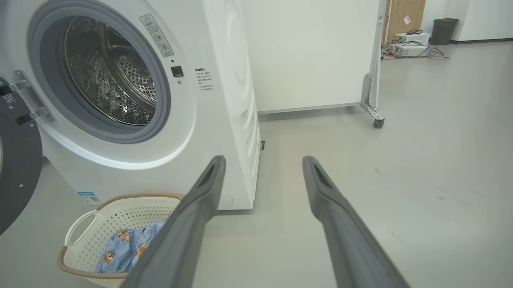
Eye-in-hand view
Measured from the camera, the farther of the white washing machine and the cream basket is the white washing machine.
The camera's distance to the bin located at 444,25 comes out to two hundred two centimetres.
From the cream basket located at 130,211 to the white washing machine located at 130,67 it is fifty-one centimetres.
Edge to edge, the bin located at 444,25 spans twenty-one centimetres.
